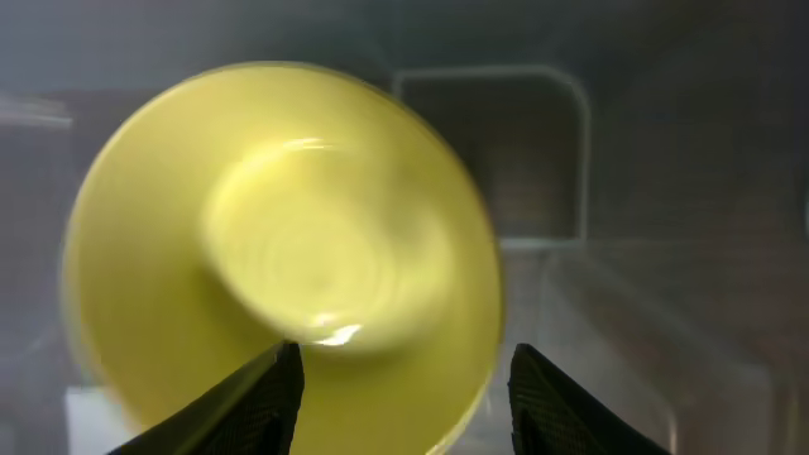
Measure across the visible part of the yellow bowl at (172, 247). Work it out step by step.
True size ≈ 11.7 cm
Edge pixels: (71, 218), (501, 295)
Size in the image = sqrt((501 - 71)^2 + (295 - 218)^2) = 437 px
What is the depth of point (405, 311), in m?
0.150
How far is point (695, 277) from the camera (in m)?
0.161
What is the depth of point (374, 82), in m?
0.167
